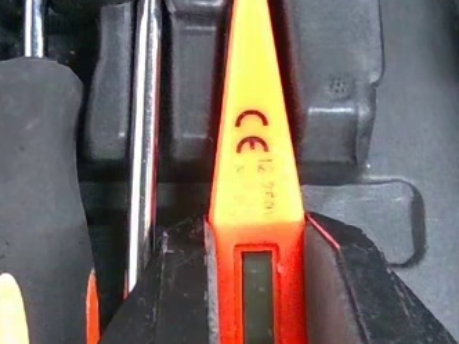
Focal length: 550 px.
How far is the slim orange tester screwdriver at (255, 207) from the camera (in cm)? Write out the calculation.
Physical span: about 1.6 cm
Opposite edges: (210, 209), (301, 206)
Apparent span = sqrt((301 - 210)^2 + (209 - 206)^2) = 91 px
Distance from the camera = focal length * physical span / apparent span = 550 * 1.6 / 91 = 9.7 cm
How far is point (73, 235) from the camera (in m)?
0.094
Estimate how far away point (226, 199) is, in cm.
9.4
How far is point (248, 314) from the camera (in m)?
0.091
